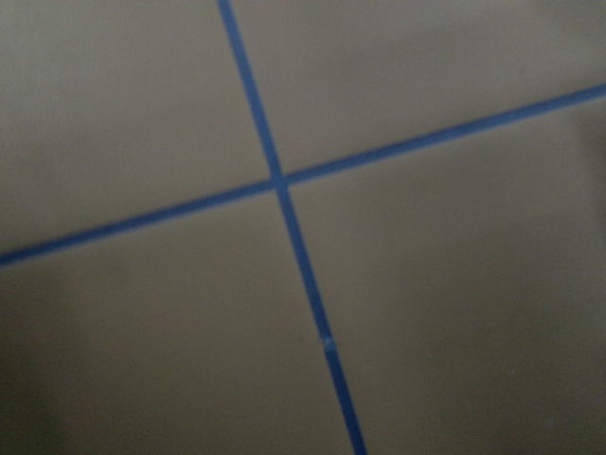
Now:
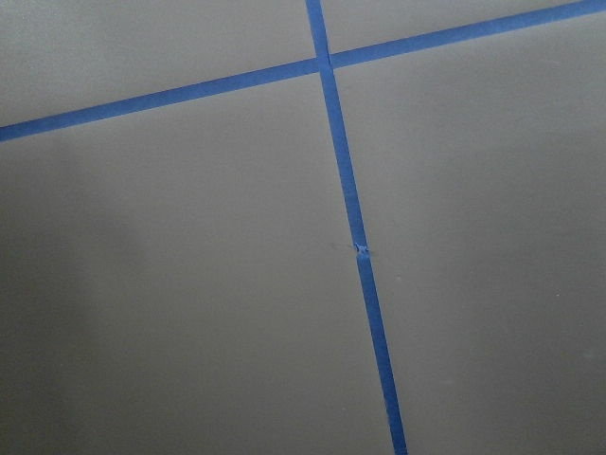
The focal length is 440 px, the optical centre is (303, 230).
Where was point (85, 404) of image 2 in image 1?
out of view
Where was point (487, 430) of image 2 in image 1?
out of view
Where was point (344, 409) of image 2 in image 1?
out of view
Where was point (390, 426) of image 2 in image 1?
out of view
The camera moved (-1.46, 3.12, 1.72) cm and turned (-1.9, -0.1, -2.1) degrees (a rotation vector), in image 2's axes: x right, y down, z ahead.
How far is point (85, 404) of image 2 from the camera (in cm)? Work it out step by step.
In image 1: out of view, so can't triangulate
Depth by eye ≈ 34.0 cm
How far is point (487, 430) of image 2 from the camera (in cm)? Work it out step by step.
In image 1: out of view, so can't triangulate
Depth by eye ≈ 33.8 cm
